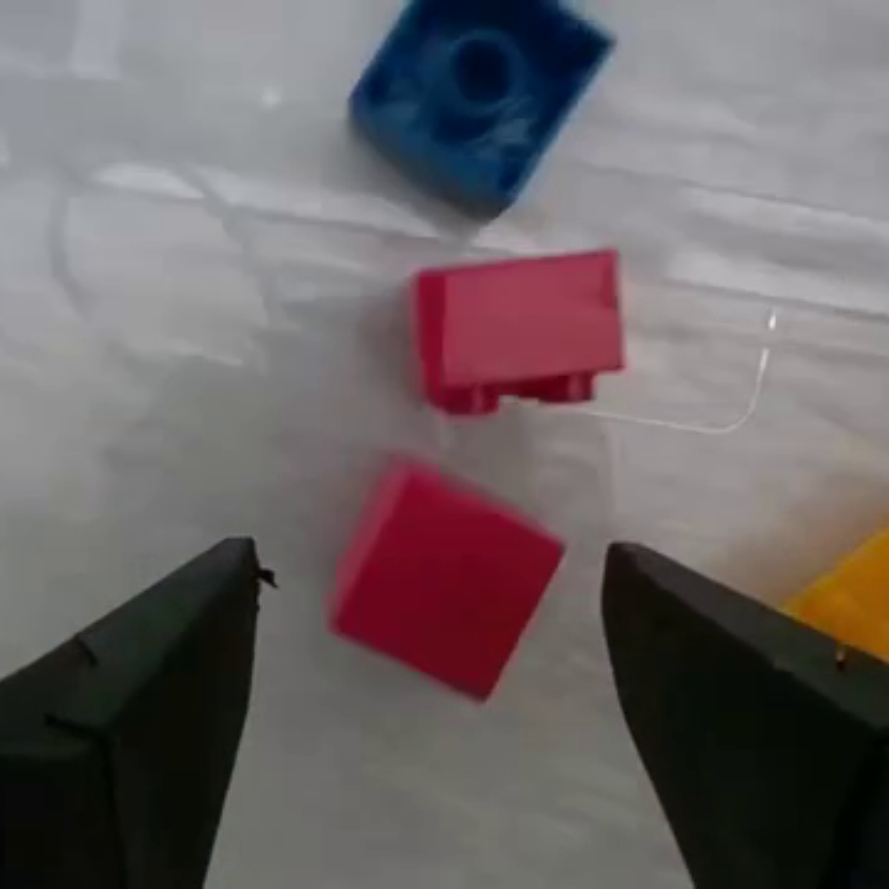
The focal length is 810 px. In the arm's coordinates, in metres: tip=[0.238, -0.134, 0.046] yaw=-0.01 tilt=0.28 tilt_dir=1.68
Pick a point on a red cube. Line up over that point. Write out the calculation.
Red cube: pixel (440, 576)
Going straight down, the gripper lands at: (428, 544)
Offset right in the picture ≈ 0.002 m
Offset up in the picture ≈ -0.006 m
Picture right, in the arm's axes = (cos(yaw), sin(yaw)) = (cos(-0.01), sin(-0.01)) = (1.000, -0.010)
Picture up, in the arm's axes = (-sin(yaw), cos(yaw)) = (0.010, 1.000)
Move = offset right × picture right + offset up × picture up = 0.002 × (1.000, -0.010) + (-0.006) × (0.010, 1.000) = (0.002, -0.006) m
Target = tip + move = (0.238, -0.134) + (0.002, -0.006) = (0.240, -0.140) m
Distance to move = √(0.002² + (-0.006)²) = 0.006 m
Lined up before the move (within 0.02 m)? 0.006 < 0.02, so yes
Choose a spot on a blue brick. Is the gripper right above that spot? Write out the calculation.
Blue brick: pixel (482, 90)
Going straight down, the gripper lands at: (428, 544)
Offset right in the picture ≈ 0.009 m
Offset up in the picture ≈ 0.076 m
Picture right, in the arm's axes = (cos(yaw), sin(yaw)) = (cos(-0.01), sin(-0.01)) = (1.000, -0.010)
Picture up, in the arm's axes = (-sin(yaw), cos(yaw)) = (0.010, 1.000)
Move = offset right × picture right + offset up × picture up = 0.009 × (1.000, -0.010) + 0.076 × (0.010, 1.000) = (0.010, 0.076) m
Target = tip + move = (0.238, -0.134) + (0.010, 0.076) = (0.248, -0.058) m
Distance to move = √(0.010² + 0.076²) = 0.077 m
Lined up (within 0.02 m)? 0.077 ≥ 0.02, so no
